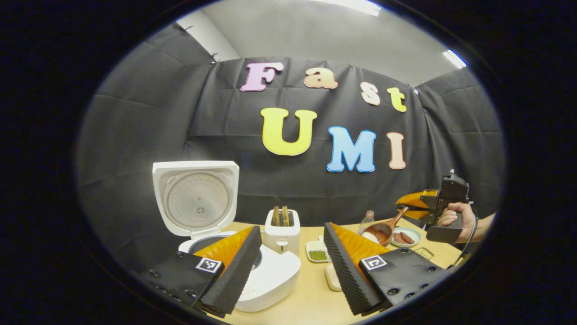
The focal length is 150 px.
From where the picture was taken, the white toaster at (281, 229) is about forty-eight centimetres away.
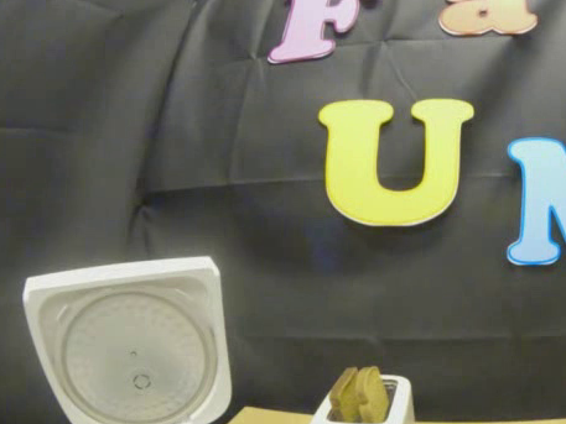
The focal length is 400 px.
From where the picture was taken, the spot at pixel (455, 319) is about eighty centimetres away.
